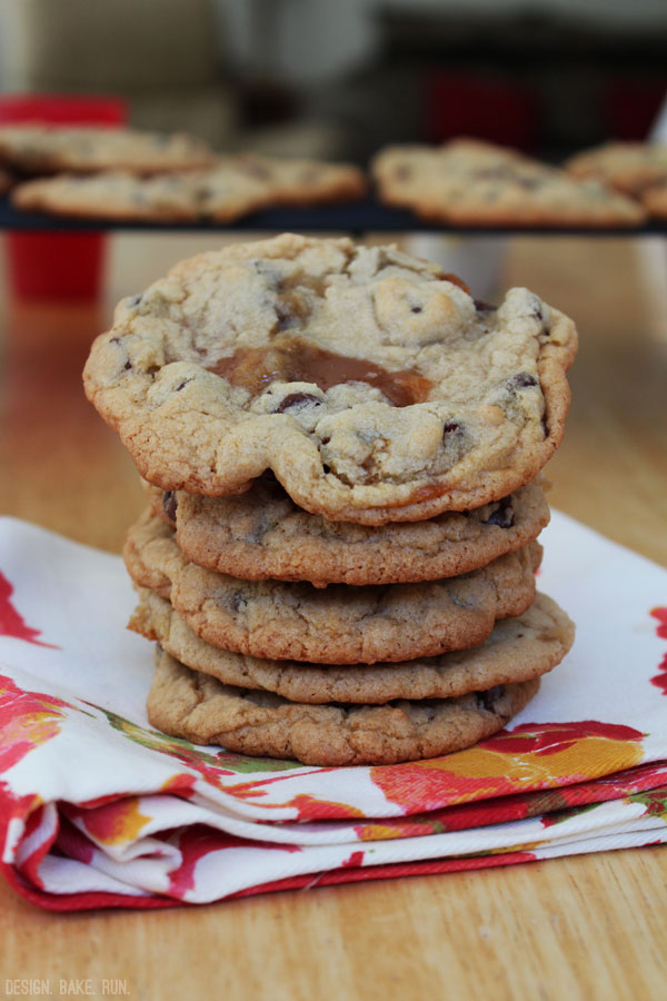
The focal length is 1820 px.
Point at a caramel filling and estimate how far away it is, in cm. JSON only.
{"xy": [317, 370], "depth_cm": 35.6}
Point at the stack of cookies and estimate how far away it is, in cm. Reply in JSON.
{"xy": [338, 497], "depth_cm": 32.6}
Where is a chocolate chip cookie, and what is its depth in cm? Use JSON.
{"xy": [335, 380], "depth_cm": 35.4}
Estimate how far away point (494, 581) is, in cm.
35.5
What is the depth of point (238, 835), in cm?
31.8
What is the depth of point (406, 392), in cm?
35.3
